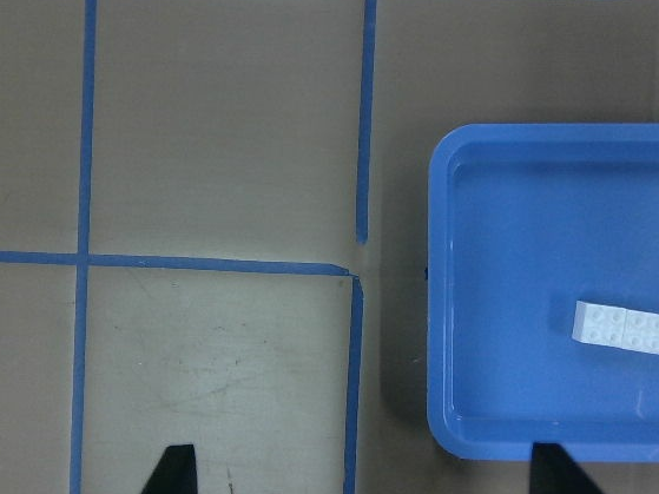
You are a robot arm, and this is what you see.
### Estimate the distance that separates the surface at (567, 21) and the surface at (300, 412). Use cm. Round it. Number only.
40

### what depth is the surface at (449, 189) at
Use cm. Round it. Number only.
46

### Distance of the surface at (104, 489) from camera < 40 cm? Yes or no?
no

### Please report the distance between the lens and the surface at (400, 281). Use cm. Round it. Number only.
47

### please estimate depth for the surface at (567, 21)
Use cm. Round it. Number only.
46

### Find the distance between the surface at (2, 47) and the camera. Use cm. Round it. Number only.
48

